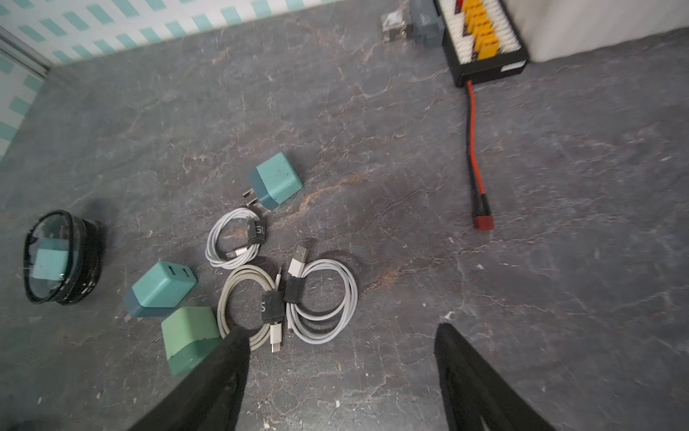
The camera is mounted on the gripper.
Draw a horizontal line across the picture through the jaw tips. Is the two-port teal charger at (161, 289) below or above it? Above
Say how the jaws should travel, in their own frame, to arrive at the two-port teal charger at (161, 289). Left by 169 millimetres, down by 77 millimetres and forward by 108 millimetres
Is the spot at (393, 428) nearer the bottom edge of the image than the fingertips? Yes
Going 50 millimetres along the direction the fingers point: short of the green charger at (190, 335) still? Yes
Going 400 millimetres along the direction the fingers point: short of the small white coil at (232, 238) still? No
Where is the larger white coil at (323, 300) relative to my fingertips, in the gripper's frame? Left by 16 millimetres, down by 85 millimetres and forward by 105 millimetres
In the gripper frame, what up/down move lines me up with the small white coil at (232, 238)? Down by 60 millimetres
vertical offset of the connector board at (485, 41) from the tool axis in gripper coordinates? Up by 121 millimetres
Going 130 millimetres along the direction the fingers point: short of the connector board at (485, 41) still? Yes
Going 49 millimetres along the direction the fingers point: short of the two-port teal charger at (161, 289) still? Yes
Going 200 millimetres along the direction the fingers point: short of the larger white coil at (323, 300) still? No
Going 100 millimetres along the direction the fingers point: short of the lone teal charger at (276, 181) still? Yes
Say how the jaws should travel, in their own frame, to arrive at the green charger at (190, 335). Left by 129 millimetres, down by 95 millimetres and forward by 76 millimetres
